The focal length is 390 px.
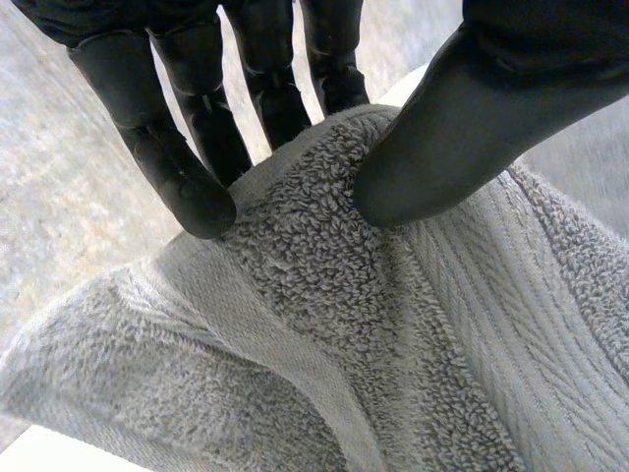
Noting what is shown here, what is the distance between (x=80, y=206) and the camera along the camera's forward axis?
574mm

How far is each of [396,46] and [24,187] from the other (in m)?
0.810

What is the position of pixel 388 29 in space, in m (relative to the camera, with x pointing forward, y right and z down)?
(0.898, 0.171, -0.493)

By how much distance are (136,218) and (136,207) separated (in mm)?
17

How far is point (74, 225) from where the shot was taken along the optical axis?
0.570 metres

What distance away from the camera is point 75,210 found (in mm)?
570

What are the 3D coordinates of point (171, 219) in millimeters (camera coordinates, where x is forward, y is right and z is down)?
(648, -242, -33)

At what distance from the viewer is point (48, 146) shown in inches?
21.57

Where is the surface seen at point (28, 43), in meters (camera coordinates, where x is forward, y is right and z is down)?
(0.529, -0.397, -0.270)

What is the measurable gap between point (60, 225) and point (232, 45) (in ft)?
1.372

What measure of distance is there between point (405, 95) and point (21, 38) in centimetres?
65.0

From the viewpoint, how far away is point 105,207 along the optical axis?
1.946 ft

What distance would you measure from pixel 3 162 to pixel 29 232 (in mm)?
99

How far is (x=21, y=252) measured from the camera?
53.7cm

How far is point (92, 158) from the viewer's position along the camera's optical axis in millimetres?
580

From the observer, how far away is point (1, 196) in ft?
1.711

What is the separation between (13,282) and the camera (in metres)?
0.534
